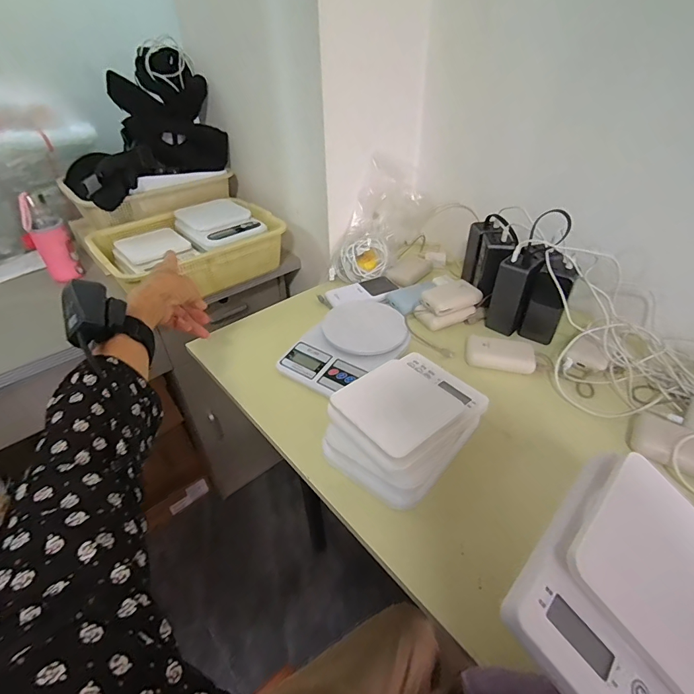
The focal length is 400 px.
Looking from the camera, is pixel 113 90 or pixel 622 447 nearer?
pixel 622 447

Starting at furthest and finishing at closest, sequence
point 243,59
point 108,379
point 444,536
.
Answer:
point 243,59
point 444,536
point 108,379

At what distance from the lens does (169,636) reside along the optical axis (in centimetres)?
21.4

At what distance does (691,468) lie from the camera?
18.60 inches

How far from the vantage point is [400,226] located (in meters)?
0.95

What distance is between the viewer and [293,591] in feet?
3.57

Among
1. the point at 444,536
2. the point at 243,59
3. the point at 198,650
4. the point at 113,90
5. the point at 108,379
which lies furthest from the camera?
the point at 198,650

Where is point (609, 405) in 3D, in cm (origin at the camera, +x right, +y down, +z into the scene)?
(37.5, 8.3, 56.8)

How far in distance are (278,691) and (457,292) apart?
63.1 cm

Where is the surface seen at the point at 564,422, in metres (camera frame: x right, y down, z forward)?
(0.297, 0.103, 0.545)

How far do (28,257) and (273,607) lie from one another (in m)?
1.08

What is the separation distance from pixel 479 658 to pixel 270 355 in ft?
1.62

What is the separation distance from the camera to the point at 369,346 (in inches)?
25.29

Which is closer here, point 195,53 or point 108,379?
point 108,379

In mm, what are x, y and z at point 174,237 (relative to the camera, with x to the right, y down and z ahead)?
(-375, -237, 865)

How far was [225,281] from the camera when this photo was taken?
0.86 m

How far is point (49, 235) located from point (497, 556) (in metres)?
0.99

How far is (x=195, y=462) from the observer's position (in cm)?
126.6

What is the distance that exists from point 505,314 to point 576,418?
0.21 metres

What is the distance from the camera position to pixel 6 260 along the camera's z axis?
93.8 centimetres

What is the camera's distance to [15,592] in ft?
0.63

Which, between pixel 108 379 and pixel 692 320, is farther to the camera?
pixel 692 320

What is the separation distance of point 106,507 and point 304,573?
1019mm
